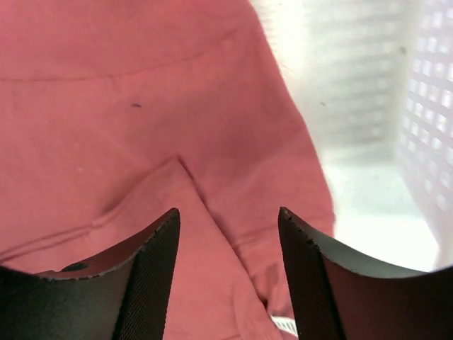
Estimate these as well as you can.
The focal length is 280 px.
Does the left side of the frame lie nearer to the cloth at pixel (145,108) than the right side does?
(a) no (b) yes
(b)
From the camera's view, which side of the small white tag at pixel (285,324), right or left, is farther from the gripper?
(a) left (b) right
(b)
